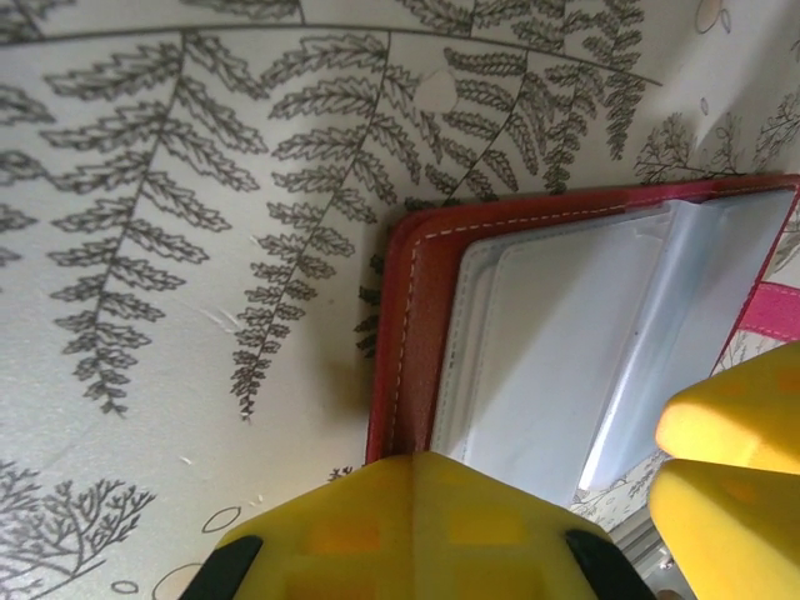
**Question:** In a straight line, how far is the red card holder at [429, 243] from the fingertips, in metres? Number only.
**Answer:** 0.048

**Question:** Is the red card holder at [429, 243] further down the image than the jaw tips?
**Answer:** no

